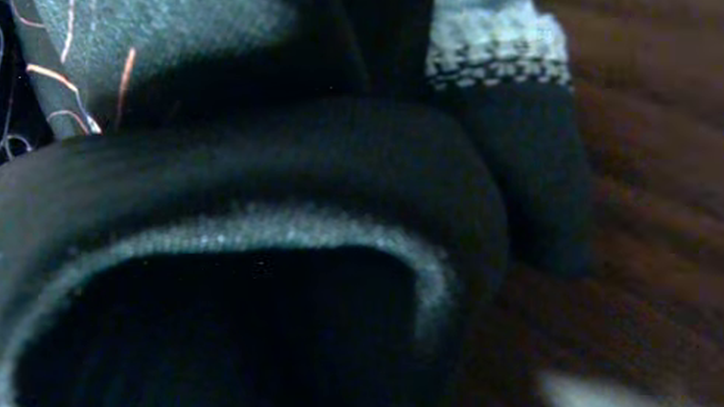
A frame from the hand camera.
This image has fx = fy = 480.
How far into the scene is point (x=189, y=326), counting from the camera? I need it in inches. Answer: 2.8 in
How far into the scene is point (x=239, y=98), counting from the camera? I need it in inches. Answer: 2.8 in
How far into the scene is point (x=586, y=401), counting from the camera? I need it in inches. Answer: 2.8 in
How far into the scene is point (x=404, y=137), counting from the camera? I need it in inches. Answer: 2.4 in
